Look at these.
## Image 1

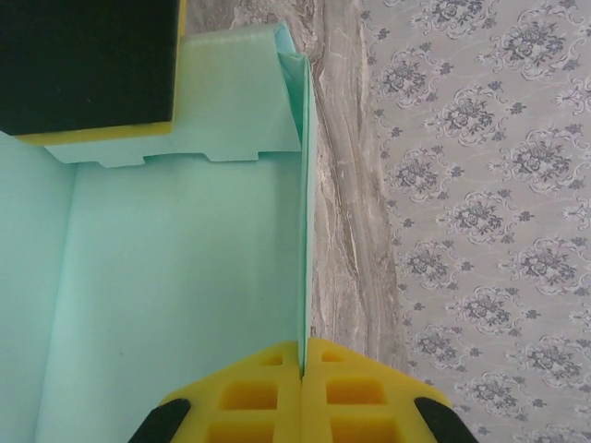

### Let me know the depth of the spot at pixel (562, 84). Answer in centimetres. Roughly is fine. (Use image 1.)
35

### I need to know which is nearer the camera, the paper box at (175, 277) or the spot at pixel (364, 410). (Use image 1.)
spot at pixel (364, 410)

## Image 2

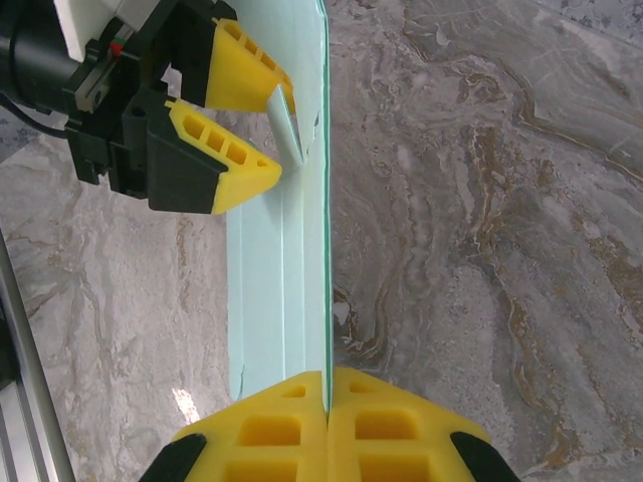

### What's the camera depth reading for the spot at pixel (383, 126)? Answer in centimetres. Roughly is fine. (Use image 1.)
45

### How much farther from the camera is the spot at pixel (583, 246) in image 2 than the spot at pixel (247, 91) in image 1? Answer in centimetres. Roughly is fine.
23

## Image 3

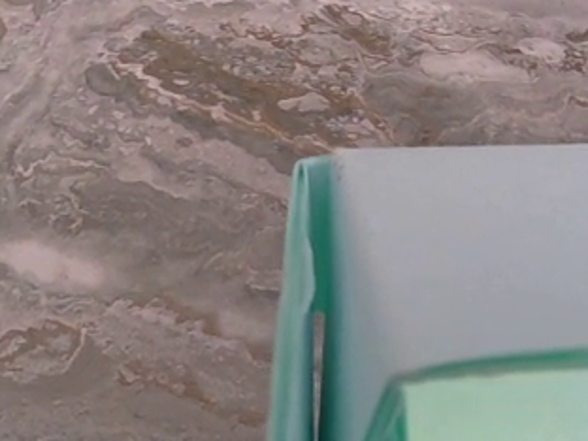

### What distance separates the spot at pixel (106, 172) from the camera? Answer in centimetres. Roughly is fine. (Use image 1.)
14

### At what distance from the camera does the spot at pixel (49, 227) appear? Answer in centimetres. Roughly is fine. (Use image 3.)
21

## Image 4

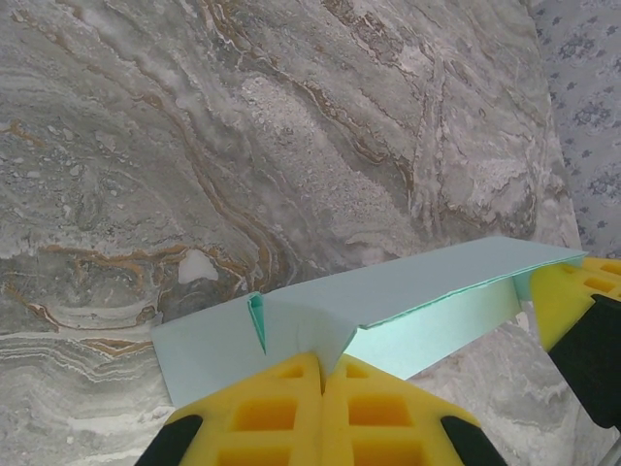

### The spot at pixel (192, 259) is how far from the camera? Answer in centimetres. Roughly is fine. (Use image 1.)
13

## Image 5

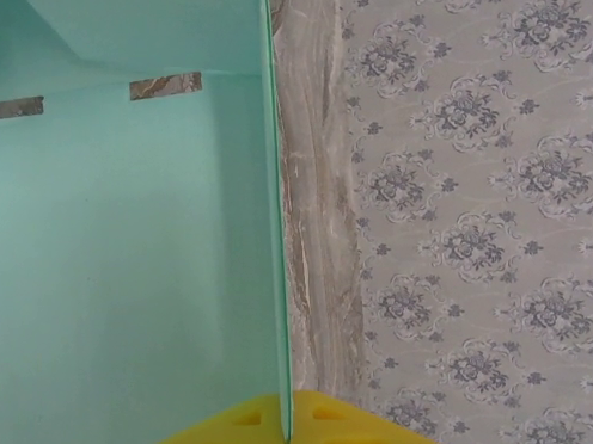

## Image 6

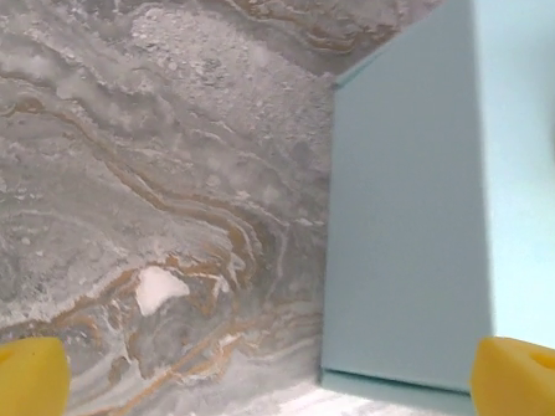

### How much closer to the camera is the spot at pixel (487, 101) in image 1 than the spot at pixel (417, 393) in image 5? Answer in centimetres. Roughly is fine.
7

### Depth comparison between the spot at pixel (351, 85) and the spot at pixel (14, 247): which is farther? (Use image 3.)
spot at pixel (351, 85)

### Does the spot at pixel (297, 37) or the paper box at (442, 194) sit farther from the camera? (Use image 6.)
spot at pixel (297, 37)

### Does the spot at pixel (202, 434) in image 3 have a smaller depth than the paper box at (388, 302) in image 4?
No

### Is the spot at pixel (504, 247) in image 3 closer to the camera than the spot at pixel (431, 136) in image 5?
Yes

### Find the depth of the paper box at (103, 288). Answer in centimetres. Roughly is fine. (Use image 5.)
15

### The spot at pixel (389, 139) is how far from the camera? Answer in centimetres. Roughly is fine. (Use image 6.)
20

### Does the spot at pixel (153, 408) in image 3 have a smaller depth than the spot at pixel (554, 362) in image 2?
Yes

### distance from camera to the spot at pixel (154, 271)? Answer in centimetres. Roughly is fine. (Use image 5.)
15

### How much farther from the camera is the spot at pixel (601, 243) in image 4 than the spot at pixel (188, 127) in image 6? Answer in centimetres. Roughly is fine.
37

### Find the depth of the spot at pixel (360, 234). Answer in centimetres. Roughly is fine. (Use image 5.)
46

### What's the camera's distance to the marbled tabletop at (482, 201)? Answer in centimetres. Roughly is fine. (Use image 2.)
38

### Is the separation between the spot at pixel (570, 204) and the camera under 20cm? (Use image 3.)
Yes

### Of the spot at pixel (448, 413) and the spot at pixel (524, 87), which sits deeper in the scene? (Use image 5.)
spot at pixel (448, 413)

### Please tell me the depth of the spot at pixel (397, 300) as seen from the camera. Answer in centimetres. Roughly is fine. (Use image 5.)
45

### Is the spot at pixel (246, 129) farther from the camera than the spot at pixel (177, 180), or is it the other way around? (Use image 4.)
spot at pixel (246, 129)

